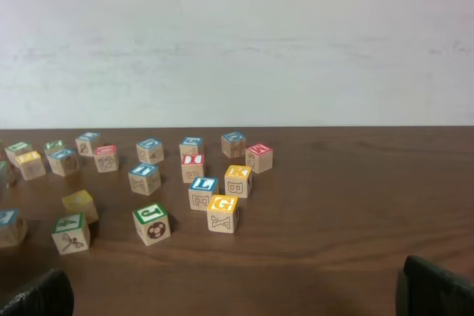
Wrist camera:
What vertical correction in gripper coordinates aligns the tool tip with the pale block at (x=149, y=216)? The up/down move of the end effector in its own frame that lines it up with the pale block at (x=149, y=216) is 113 mm down.
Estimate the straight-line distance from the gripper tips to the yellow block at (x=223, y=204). Distance from the claw tips to the yellow block at (x=223, y=204) is estimated at 262 mm.
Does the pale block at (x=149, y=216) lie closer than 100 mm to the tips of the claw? no
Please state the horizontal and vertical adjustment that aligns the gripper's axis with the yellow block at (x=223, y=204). In the end effector's frame, pointing the fingers straight at the yellow block at (x=223, y=204) calls for a shift of 7 mm left and 107 mm down.
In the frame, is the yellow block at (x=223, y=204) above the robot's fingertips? Yes.
